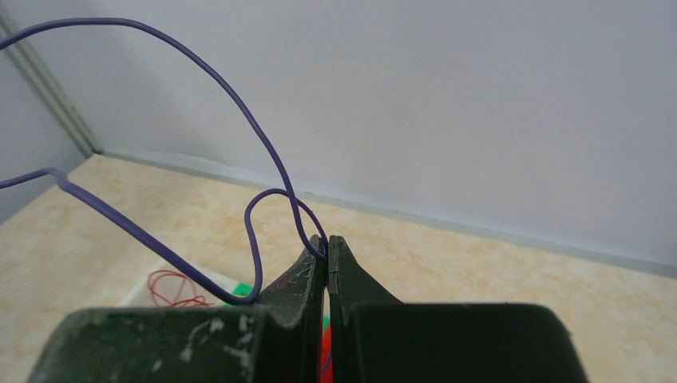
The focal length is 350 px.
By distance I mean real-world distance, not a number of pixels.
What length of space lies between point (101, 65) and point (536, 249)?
79.1 centimetres

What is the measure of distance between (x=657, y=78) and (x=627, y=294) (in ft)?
0.910

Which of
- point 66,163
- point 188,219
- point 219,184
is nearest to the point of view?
point 188,219

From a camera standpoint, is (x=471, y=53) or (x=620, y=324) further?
(x=620, y=324)

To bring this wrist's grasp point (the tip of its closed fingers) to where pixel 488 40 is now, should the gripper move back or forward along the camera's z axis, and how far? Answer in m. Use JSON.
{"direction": "forward", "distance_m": 0.226}

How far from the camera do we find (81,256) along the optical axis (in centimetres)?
55.7

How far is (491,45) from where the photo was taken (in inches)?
14.87

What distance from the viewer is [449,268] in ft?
1.628

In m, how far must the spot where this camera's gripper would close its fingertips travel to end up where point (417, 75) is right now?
0.343

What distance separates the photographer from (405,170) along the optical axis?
54.0 cm

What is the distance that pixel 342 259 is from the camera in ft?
0.362

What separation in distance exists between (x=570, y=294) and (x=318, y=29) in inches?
18.82

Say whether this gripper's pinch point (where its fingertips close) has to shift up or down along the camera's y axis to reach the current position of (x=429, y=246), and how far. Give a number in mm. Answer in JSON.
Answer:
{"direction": "down", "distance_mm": 59}

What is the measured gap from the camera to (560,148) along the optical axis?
16.89 inches

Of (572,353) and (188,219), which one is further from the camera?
(188,219)

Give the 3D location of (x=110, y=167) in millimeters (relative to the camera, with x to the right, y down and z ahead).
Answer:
(-481, -55, 721)

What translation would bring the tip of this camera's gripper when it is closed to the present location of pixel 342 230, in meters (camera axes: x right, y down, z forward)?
(0.011, 0.039, 0.410)

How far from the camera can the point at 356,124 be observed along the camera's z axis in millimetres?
513

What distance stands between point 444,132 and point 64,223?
667 millimetres

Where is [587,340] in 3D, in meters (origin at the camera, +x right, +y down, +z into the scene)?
(0.301, 0.177, 0.413)

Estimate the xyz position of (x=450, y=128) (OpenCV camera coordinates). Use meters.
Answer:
(0.151, -0.089, 0.464)

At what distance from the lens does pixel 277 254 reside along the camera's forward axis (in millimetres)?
535

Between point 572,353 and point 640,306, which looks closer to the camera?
point 572,353

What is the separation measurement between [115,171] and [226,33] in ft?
1.383

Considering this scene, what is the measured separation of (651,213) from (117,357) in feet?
1.961

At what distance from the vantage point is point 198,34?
50.0 cm

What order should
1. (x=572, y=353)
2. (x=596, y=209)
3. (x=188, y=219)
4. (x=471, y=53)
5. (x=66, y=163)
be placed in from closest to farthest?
(x=572, y=353) < (x=471, y=53) < (x=596, y=209) < (x=188, y=219) < (x=66, y=163)
